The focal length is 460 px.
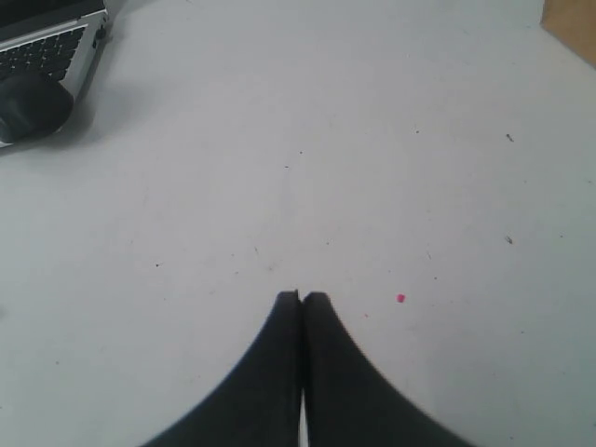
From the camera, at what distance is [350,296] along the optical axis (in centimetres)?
24.2

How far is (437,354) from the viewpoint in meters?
0.212

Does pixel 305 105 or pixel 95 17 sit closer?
pixel 305 105

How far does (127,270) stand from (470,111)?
0.250 meters

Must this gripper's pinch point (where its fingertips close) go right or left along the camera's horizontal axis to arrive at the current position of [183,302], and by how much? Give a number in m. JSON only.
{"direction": "left", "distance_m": 0.067}

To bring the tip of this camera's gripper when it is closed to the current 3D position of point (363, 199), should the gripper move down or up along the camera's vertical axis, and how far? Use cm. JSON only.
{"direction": "up", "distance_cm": 3.4}

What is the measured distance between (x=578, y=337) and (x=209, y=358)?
6.84 inches

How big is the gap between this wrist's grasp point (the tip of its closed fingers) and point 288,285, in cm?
13.8

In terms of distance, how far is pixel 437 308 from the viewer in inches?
8.91

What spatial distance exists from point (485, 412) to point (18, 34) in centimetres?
61.4

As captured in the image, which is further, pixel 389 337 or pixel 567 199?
pixel 567 199

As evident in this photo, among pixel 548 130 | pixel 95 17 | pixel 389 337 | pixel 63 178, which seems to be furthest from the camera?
pixel 95 17

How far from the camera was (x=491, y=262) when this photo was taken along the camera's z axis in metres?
0.236

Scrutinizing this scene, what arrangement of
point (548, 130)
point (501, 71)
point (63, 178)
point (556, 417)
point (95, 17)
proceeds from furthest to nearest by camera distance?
point (95, 17), point (63, 178), point (501, 71), point (548, 130), point (556, 417)

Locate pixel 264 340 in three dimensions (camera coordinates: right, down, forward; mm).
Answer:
(-6, 27, 91)

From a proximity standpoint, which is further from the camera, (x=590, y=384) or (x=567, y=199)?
(x=567, y=199)

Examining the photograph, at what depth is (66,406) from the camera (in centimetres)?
24.2

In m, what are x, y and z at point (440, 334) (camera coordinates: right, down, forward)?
(0.068, 0.062, 0.217)

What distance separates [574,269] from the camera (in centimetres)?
22.3

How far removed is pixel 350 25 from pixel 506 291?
28.7 centimetres

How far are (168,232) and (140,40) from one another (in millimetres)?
295

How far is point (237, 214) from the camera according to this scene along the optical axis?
0.302 meters

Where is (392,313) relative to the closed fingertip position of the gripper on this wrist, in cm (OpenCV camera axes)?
(4.6, 2.4, 11.1)

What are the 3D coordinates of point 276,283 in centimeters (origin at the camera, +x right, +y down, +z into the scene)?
(-1.2, 4.6, 25.9)

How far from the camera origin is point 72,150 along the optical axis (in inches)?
15.86

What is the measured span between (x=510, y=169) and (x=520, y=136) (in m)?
0.030

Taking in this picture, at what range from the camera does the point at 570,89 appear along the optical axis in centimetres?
30.2
